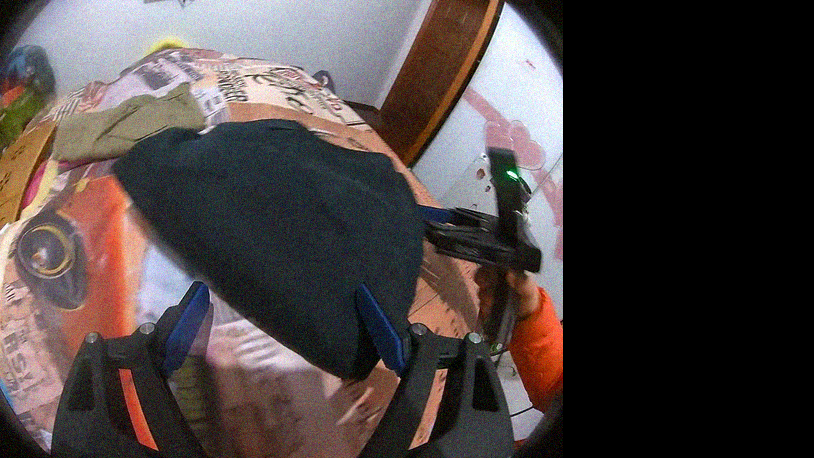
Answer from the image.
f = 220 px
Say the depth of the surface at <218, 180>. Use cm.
13.2 centimeters

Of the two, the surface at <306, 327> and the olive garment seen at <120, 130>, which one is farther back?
the olive garment seen at <120, 130>

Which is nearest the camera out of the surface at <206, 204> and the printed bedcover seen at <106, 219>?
the surface at <206, 204>

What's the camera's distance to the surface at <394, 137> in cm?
179.8 centimeters

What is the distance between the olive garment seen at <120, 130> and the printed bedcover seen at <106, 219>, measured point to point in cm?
18.5 centimeters

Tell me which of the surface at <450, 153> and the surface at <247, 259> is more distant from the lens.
the surface at <450, 153>

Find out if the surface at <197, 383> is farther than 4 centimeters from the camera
yes

